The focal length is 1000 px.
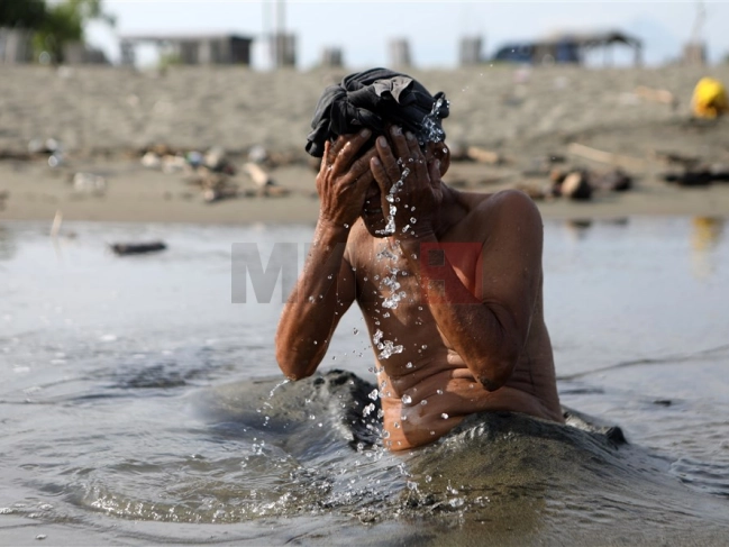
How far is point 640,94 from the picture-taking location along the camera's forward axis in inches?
525

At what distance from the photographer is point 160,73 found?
14.5 meters

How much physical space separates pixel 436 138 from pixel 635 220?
658cm

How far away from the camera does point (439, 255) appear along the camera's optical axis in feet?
9.09

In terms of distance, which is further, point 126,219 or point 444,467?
point 126,219

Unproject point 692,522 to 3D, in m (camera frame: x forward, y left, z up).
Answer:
(2.58, -0.84, -0.64)

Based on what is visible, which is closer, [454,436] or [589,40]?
[454,436]

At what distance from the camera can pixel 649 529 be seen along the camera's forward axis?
2.50m

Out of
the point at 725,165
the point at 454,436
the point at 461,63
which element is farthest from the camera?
the point at 461,63

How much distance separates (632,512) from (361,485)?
0.76 metres

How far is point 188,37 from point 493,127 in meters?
19.1

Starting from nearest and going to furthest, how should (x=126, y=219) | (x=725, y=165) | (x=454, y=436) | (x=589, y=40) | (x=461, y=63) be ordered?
(x=454, y=436) < (x=126, y=219) < (x=725, y=165) < (x=461, y=63) < (x=589, y=40)

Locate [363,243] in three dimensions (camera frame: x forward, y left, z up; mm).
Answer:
(3024, 3, 92)

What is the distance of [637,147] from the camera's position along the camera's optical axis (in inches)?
446

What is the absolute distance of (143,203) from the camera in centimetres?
871

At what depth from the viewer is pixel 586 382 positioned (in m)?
4.41

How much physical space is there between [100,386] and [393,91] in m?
2.11

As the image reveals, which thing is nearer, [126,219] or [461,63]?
[126,219]

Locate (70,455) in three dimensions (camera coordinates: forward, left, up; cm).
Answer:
(325, 96, -59)

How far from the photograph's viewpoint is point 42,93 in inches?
500

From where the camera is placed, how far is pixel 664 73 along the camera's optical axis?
14.9 m

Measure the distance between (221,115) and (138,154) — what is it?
2.32m

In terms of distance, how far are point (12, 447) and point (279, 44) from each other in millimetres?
18166
